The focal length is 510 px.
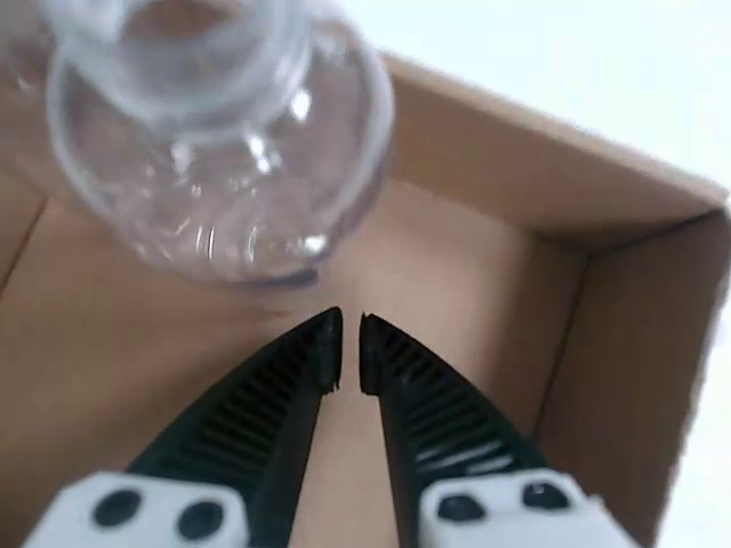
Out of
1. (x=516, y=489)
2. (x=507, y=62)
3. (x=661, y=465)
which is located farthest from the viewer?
(x=507, y=62)

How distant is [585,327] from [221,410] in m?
0.11

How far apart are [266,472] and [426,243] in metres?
0.09

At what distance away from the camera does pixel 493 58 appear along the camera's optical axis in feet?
0.55

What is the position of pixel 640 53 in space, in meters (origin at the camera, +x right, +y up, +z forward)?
(0.087, 0.073, 0.171)

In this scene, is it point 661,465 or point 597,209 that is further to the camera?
point 597,209

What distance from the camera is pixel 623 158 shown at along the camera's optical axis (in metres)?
0.11

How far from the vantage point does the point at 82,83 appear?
0.15 m

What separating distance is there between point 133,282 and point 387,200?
0.267ft

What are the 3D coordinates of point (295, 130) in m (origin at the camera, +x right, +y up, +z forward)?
(-0.024, 0.043, 0.155)

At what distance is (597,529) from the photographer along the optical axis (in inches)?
2.77

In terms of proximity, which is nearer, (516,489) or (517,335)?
(516,489)

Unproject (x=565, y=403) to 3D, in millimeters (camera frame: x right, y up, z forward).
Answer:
(55, -38, 150)

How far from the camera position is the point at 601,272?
0.16 m

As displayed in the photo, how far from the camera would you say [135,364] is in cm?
15.2

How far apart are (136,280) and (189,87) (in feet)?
0.19

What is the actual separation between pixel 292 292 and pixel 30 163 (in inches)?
3.33

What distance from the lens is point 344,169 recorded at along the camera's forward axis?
0.506 feet

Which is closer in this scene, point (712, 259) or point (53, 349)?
point (712, 259)

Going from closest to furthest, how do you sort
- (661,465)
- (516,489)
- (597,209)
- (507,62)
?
(516,489) → (661,465) → (597,209) → (507,62)

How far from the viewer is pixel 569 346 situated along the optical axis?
159 millimetres

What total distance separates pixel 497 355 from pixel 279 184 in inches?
3.32

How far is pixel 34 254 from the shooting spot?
0.504ft
